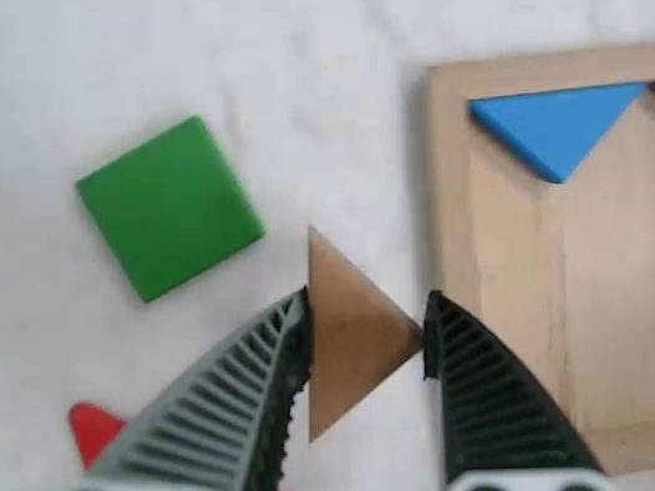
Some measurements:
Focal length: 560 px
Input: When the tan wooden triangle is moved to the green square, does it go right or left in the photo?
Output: Left.
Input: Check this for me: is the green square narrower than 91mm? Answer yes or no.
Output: Yes.
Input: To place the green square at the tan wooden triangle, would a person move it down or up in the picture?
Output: Down.
